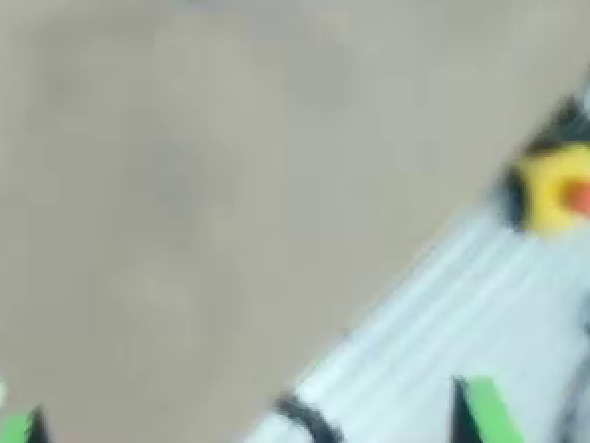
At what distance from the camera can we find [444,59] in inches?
20.79

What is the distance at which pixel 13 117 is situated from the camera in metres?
0.44

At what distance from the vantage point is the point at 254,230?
0.50 metres

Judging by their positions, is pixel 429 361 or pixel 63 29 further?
pixel 429 361

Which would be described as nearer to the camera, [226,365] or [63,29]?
[63,29]

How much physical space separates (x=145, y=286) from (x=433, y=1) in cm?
29.2

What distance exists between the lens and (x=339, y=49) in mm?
502

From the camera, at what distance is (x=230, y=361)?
514 mm

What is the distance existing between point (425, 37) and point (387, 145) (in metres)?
0.09

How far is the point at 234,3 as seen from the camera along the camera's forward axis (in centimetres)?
47.3

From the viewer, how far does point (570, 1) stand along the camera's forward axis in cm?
55.8

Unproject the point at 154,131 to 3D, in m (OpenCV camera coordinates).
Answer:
(-0.092, -0.059, 0.470)

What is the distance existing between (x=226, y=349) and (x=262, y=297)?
45 millimetres

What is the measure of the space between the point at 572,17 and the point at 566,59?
3.6cm

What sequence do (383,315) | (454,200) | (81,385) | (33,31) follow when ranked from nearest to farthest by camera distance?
1. (33,31)
2. (81,385)
3. (454,200)
4. (383,315)

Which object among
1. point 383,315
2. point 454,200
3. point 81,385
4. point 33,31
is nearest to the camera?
point 33,31

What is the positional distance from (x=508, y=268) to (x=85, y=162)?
46.2 centimetres

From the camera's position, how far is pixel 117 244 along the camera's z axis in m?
0.47

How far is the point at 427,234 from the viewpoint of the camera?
54.7 cm

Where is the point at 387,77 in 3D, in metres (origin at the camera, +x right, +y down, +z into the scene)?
(0.068, -0.103, 0.517)

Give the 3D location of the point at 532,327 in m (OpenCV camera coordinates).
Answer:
(0.258, 0.115, 0.760)

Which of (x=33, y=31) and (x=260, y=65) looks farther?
(x=260, y=65)

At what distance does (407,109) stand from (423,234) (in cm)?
9.4
